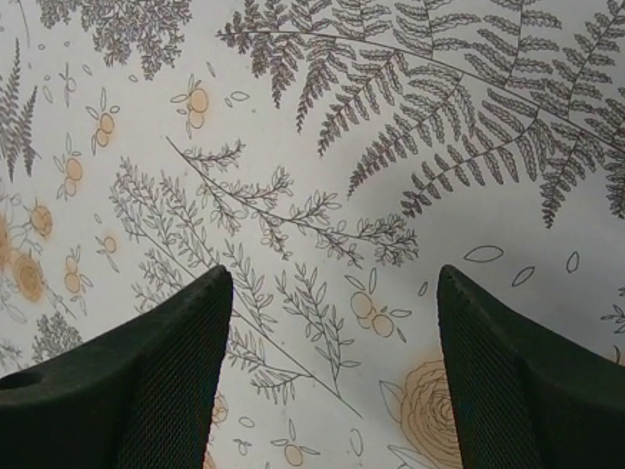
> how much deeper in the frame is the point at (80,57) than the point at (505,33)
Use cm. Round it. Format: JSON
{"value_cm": 11}
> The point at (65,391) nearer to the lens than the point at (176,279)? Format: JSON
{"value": true}
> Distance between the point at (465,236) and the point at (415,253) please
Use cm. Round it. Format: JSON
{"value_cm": 2}
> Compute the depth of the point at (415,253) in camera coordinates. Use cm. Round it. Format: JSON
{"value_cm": 19}
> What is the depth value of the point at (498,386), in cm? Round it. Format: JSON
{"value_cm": 9}
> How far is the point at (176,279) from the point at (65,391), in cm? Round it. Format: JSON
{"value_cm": 19}
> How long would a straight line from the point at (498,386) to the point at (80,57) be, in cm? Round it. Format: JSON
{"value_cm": 25}
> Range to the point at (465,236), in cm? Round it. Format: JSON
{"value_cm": 17}
